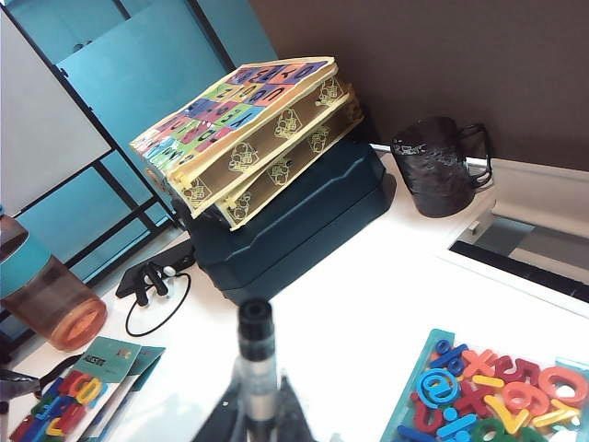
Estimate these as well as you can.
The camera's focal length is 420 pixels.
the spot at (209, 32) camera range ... 117 in.
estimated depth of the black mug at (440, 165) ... 19 in.
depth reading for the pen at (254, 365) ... 3 in.
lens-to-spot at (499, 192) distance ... 19 in.
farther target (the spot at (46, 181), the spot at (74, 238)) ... The spot at (74, 238).
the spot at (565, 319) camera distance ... 14 in.
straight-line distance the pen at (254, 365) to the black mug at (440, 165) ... 17 in.
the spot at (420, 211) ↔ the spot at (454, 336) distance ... 8 in.
